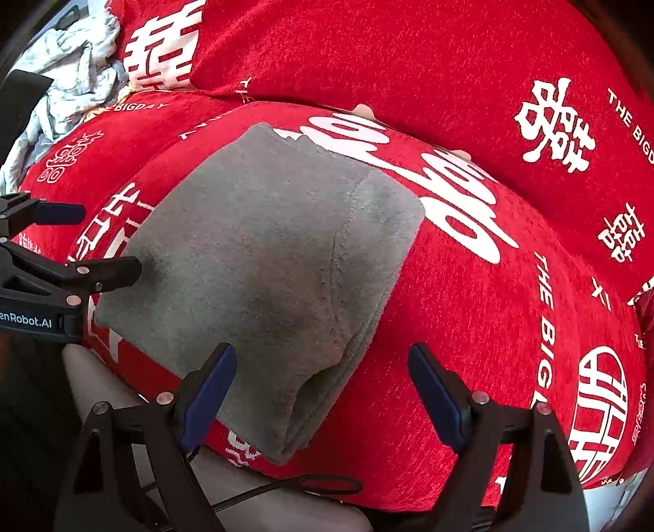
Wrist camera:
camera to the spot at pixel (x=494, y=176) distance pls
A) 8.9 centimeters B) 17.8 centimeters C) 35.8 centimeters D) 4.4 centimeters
C)
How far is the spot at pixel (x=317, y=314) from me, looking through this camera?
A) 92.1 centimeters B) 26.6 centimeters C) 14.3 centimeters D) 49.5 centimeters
C)
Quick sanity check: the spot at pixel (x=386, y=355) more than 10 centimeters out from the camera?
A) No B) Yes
B)
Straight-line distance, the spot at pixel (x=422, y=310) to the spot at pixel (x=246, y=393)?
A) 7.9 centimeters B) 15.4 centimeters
B)
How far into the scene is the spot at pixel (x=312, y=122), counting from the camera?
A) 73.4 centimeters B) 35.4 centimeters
B)
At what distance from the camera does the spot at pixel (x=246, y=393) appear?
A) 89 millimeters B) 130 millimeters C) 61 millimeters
B)
